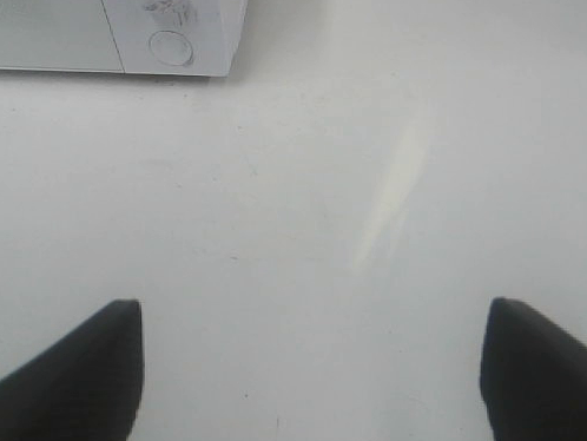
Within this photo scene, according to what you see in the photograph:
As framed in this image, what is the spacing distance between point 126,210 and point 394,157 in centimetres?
21.2

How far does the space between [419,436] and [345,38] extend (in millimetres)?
380

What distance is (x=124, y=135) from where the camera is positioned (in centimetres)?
49.5

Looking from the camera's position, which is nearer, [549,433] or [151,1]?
[549,433]

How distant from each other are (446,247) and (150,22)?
291mm

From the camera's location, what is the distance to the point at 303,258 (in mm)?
416

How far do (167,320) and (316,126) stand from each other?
0.674ft

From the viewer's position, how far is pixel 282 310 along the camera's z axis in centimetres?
39.2

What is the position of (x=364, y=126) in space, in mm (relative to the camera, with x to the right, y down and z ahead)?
(61, -80, 495)

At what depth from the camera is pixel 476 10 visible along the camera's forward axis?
0.595 m

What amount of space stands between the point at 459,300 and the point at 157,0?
0.307 m

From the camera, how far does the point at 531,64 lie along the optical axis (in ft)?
1.777

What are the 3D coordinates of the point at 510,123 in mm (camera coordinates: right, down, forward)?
(186, -83, 494)

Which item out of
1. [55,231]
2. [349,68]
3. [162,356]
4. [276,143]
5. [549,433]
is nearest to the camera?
[549,433]

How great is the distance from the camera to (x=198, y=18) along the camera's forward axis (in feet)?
1.528

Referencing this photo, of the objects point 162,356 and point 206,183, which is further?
point 206,183

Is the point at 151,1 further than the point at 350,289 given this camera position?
Yes

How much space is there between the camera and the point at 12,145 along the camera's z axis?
1.608ft

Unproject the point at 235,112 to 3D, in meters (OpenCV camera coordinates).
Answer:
(-0.051, -0.094, 0.509)

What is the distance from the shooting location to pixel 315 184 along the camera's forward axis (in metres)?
0.457

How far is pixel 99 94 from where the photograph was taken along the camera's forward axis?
526 millimetres

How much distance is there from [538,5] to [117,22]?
42.1 cm

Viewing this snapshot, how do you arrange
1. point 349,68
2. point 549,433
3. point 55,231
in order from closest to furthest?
1. point 549,433
2. point 55,231
3. point 349,68
